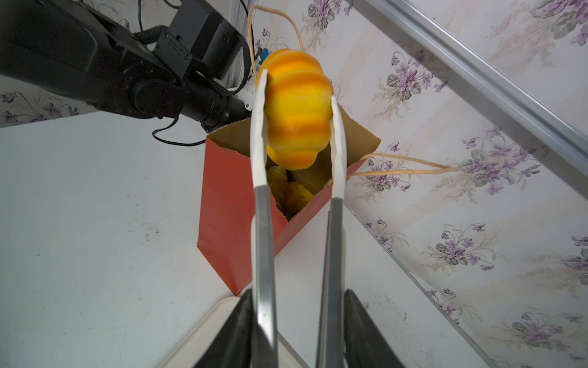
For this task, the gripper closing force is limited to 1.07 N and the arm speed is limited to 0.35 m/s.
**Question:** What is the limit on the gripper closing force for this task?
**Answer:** The gripper closing force is limited to 1.07 N.

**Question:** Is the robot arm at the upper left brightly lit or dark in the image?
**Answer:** Dark

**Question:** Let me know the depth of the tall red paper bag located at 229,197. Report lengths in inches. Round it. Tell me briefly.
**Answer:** Roughly 8in from the viewpoint.

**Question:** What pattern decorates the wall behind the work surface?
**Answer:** Purple flowers on a pale background

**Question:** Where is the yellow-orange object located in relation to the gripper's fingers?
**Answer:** Between the two fingers

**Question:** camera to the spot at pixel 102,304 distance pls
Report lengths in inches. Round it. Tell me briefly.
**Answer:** 11in, roughly.

